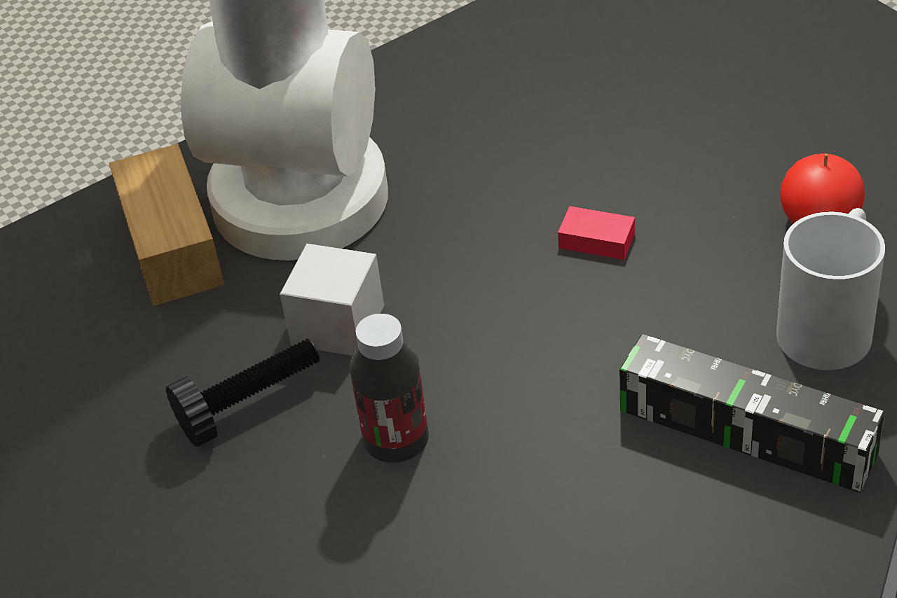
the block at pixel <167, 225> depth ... 4 ft.
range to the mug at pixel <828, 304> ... 4 ft.
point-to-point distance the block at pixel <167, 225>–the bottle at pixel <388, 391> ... 1 ft.
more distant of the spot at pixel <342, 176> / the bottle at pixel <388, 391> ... The spot at pixel <342, 176>.
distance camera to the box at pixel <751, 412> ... 4 ft.
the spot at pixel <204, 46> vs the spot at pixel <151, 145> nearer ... The spot at pixel <204, 46>.
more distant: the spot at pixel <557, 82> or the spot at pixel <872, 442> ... The spot at pixel <557, 82>.
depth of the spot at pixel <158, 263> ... 4 ft.
